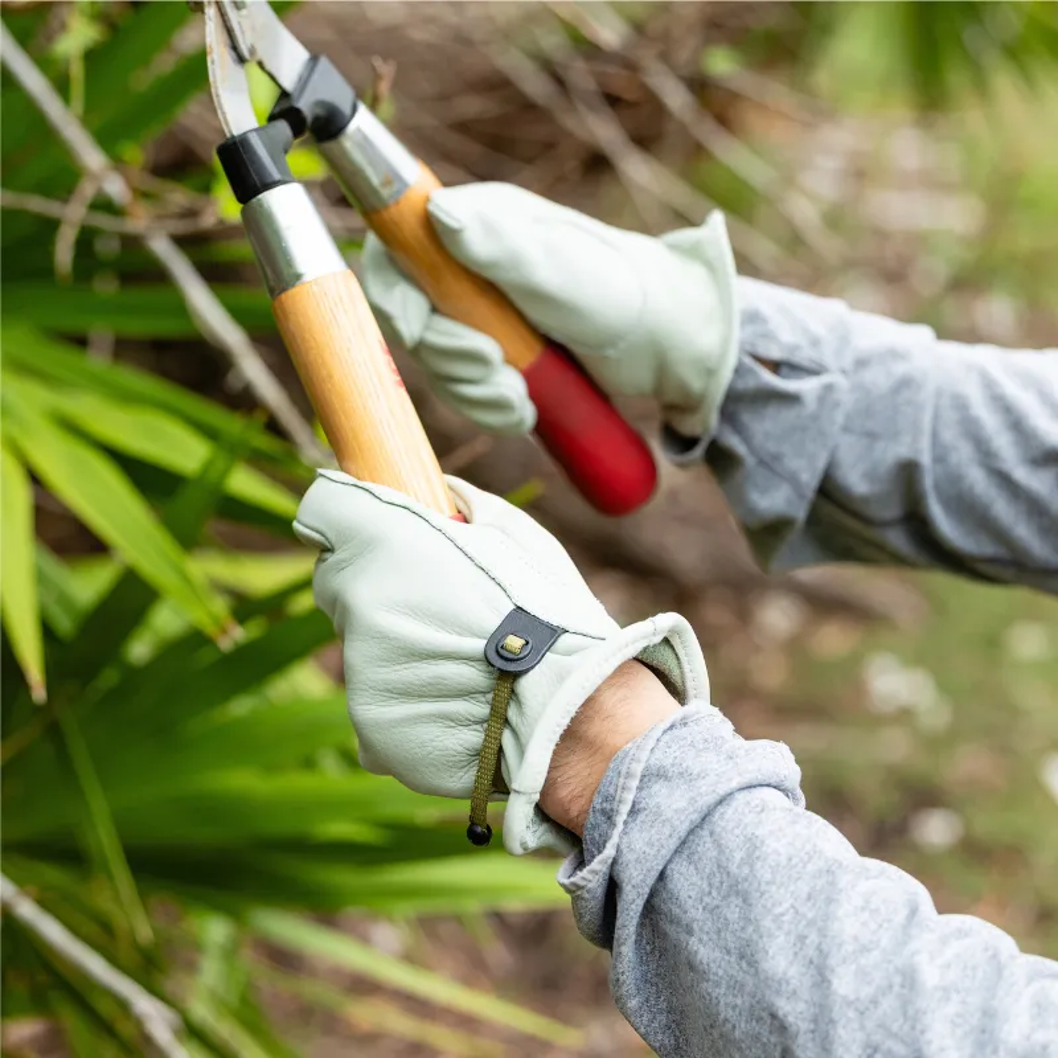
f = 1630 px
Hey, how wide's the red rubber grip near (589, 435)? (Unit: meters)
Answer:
About 0.038 metres.
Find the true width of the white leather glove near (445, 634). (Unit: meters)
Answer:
About 0.116 metres.
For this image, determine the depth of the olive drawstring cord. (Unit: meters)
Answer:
About 0.638 metres.
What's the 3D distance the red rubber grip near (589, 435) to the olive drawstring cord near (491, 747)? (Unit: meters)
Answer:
About 0.213 metres.
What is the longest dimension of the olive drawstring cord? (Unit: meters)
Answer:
About 0.083 metres.
